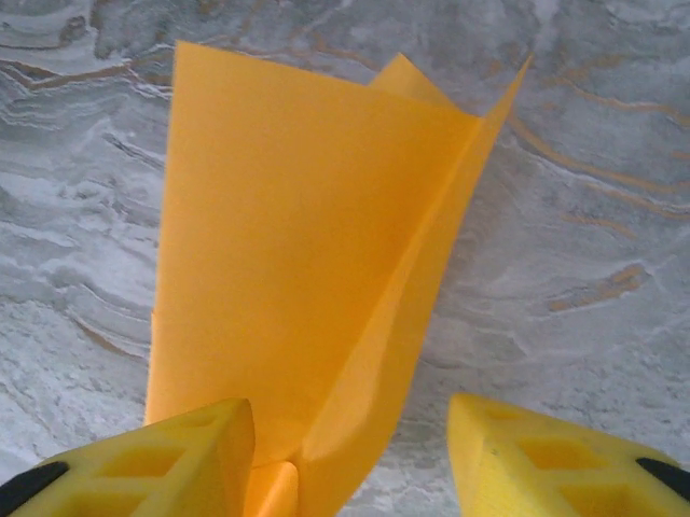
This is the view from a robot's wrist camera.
Give the 3D distance separating the point at column 274, row 474 and the point at column 571, row 204. A rough figure will do. Write numbers in words.
eleven centimetres
How far from the camera would you say the point at column 215, row 332 is? A rough figure will do. Write numbers in words.
twelve centimetres
Let me know the depth of the point at column 115, row 213. A rough figure will do. Write numbers in words.
twelve centimetres
camera to the point at column 371, row 72 distance pls
A rough figure will do. Write numbers in words.
eleven centimetres
